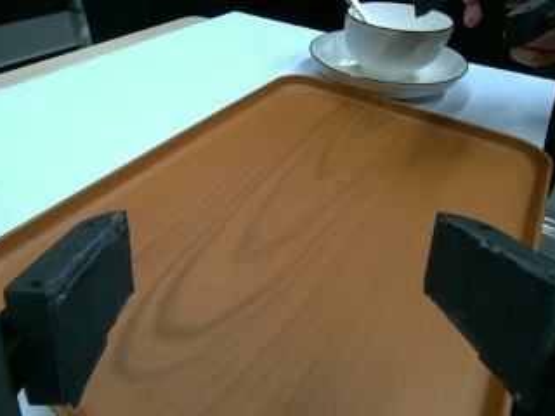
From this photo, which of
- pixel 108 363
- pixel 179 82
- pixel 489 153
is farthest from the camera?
pixel 179 82

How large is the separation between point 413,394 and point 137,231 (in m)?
0.184

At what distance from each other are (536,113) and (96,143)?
0.449 m

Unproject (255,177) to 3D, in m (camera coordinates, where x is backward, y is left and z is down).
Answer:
(-0.299, 0.018, -0.024)

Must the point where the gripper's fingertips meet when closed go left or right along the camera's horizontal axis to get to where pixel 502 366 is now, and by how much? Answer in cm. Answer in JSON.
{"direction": "right", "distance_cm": 4.3}

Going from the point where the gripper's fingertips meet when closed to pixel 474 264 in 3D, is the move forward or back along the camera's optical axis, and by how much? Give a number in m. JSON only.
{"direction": "back", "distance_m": 0.031}

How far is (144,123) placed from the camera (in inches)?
13.95

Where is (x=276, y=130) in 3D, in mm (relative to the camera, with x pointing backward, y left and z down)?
(-354, 2, -72)

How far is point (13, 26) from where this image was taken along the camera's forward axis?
1458 millimetres

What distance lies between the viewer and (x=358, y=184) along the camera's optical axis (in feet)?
0.996

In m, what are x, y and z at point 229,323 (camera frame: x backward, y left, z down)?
(-0.201, 0.026, 0.062)

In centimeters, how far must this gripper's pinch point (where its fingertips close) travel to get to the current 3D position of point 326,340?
10.9

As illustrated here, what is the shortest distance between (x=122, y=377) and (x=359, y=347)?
0.119m

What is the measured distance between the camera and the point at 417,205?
0.951 feet

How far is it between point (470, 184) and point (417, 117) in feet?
0.338

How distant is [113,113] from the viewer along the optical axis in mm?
365

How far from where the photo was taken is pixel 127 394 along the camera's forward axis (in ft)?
0.549

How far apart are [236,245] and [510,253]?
0.184m

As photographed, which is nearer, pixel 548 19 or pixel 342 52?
pixel 548 19

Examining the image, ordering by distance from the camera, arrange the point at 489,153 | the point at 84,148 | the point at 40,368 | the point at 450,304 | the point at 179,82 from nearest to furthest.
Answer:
the point at 40,368
the point at 450,304
the point at 84,148
the point at 489,153
the point at 179,82

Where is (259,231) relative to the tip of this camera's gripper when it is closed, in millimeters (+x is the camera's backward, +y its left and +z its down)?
(-141, 13, 8)

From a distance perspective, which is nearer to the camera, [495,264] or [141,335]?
[495,264]

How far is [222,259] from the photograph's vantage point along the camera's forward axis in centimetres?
23.4

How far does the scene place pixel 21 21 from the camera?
1477 millimetres

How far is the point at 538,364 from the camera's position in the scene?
0.068m

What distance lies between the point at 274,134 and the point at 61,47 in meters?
1.773
